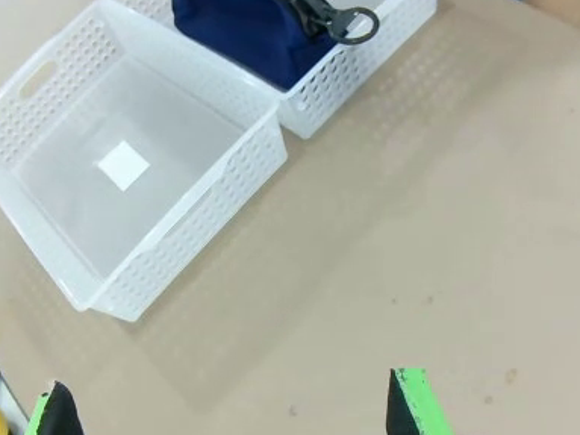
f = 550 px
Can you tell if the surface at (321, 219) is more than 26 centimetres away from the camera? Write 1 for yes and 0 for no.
1

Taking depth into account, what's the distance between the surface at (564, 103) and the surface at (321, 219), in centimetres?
23.0 centimetres

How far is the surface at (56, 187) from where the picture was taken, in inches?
21.0 inches

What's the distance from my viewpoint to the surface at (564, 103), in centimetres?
42.5 centimetres

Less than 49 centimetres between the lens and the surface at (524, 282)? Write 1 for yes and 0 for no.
1

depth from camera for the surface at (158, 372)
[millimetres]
422 millimetres

